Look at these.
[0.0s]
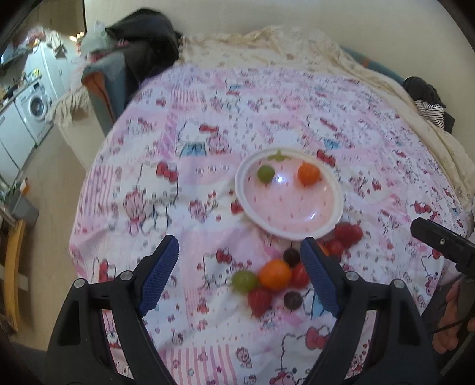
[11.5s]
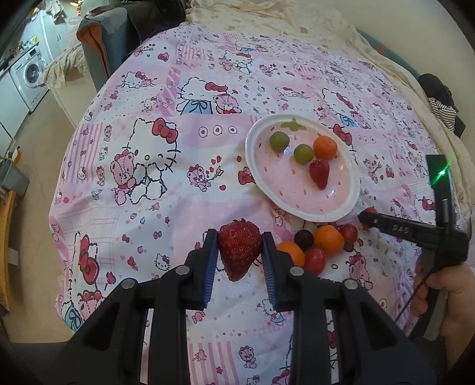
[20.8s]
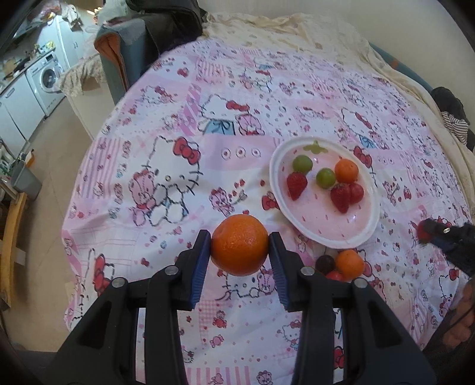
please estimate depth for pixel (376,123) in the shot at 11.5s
around 35.4 cm

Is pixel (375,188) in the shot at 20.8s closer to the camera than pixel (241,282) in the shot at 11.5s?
no

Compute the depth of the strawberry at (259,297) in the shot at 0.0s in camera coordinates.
around 18.8 cm

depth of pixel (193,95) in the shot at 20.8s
around 31.4 cm

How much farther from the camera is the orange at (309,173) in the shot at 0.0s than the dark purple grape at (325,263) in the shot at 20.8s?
12.5 cm

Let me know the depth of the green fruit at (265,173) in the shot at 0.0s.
around 31.9 cm

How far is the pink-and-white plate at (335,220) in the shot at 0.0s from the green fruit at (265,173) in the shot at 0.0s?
around 14.7 cm

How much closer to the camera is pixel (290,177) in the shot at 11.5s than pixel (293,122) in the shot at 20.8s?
5.6 cm

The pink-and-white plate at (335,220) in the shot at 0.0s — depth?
around 26.7 cm

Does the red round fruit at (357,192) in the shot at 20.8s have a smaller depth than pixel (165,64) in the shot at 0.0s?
yes

